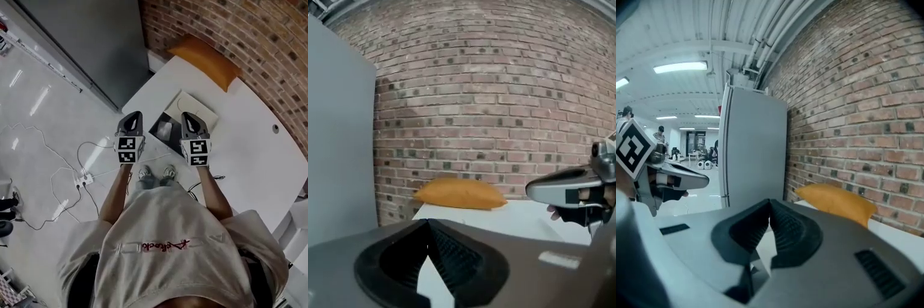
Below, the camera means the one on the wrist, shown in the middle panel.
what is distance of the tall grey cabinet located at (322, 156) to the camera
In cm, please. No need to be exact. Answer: approximately 27 cm
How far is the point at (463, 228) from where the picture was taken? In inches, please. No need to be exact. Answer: approximately 3 in
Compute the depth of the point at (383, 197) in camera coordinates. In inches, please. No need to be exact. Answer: approximately 27 in
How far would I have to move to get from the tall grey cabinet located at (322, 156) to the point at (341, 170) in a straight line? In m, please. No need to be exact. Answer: approximately 0.11 m
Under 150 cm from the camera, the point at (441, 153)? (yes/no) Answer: yes
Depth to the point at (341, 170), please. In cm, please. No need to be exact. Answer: approximately 37 cm
